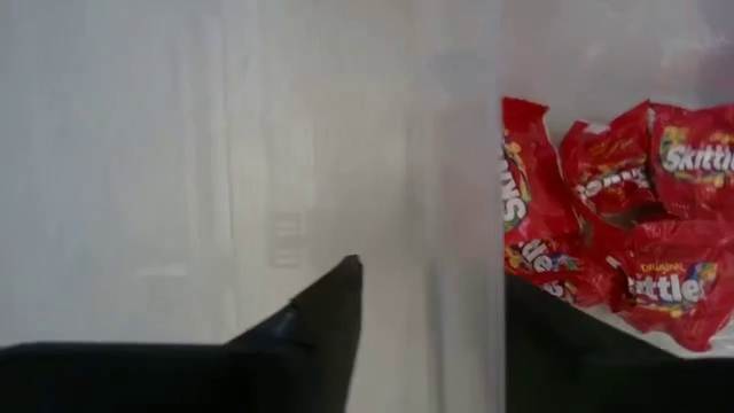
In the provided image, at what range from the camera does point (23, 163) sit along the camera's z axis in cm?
19.4

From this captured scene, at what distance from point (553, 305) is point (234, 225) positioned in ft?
0.564

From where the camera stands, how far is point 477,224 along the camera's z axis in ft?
0.704

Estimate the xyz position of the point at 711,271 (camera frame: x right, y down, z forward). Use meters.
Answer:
(0.180, 0.032, 0.194)

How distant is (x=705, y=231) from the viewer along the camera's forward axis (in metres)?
0.195

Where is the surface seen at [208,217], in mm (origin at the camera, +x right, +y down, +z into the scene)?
(-89, 4, 203)

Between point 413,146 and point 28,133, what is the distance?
20.5cm

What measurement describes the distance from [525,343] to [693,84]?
0.803 ft

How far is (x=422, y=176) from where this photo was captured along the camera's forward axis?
21.1cm

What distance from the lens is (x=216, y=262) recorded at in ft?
0.670

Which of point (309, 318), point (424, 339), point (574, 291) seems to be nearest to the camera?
point (309, 318)

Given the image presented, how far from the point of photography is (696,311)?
194 mm

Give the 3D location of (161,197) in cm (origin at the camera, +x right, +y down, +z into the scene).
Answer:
(-11.4, -0.7, 20.0)

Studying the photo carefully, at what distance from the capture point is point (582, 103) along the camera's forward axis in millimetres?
216

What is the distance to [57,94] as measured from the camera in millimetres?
194

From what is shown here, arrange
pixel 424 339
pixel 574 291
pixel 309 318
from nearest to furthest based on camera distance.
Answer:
pixel 309 318
pixel 574 291
pixel 424 339

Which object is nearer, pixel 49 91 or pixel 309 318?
pixel 309 318

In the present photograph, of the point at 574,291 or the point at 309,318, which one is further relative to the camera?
the point at 574,291

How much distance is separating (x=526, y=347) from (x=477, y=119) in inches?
6.49

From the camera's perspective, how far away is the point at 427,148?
21.0 cm

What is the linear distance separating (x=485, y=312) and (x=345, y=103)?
15.0 cm

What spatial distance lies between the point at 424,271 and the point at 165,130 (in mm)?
163
